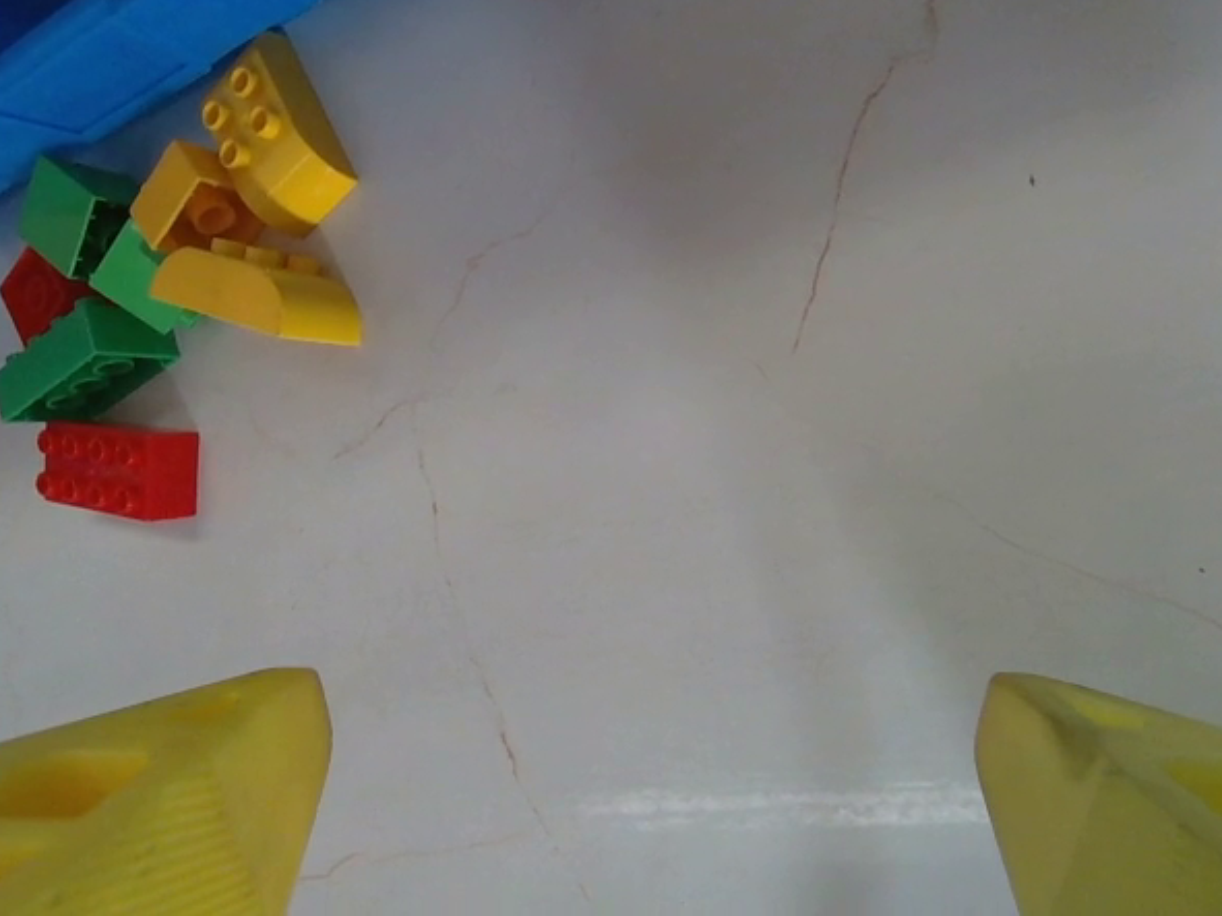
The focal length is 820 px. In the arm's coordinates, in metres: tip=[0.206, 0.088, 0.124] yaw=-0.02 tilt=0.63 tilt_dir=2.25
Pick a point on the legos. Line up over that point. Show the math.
Legos: pixel (255, 139)
Spot straight below the gripper: (851, 560)
Gap right in the image: about -0.184 m
Gap up in the image: about 0.122 m
Image right, in the arm's axes = (cos(yaw), sin(yaw)) = (cos(-0.02), sin(-0.02)) = (1.000, -0.020)
Image up, in the arm's axes = (-sin(yaw), cos(yaw)) = (0.020, 1.000)
Move = gap right * image right + gap up * image up = -0.184 * (1.000, -0.020) + 0.122 * (0.020, 1.000) = (-0.182, 0.126) m
Target = tip + move = (0.206, 0.088) + (-0.182, 0.126) = (0.024, 0.214) m
Distance to move = sqrt((-0.182)^2 + 0.126^2) = 0.221 m
Lined up already (within 0.02 m)? 0.221 >= 0.02, so no
